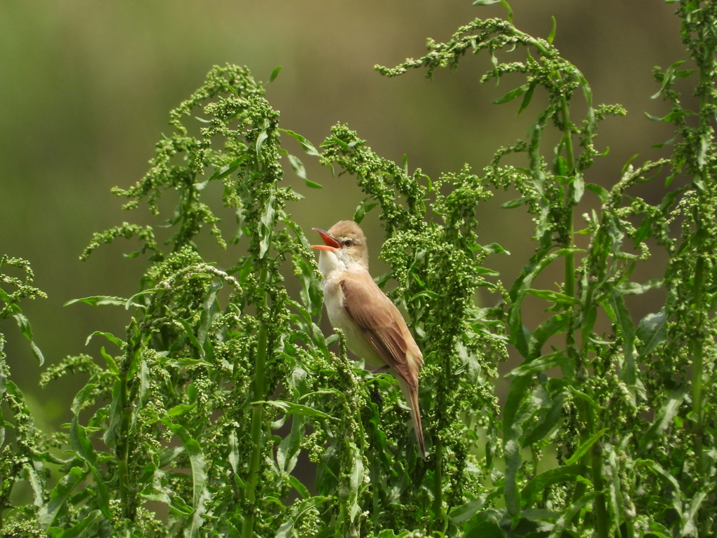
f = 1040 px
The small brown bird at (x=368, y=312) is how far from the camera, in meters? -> Around 0.686 meters
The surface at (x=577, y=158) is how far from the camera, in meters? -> Around 0.460 meters
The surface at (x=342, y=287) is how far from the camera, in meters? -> Around 0.728 meters
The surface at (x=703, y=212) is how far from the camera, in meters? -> Around 0.425 meters
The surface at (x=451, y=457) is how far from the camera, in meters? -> Around 0.483 meters
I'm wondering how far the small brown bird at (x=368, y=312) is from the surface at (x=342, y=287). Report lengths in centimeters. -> Around 4.8 centimeters
